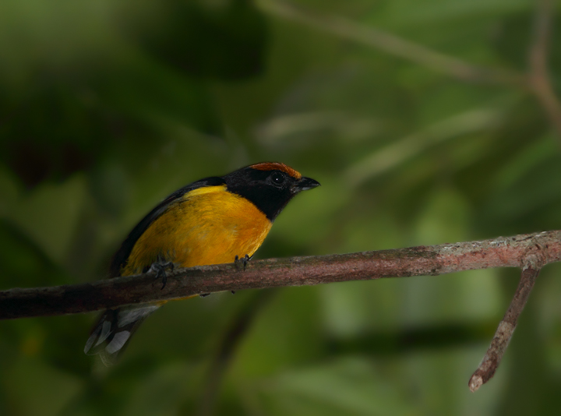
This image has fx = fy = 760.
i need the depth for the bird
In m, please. 0.262 meters
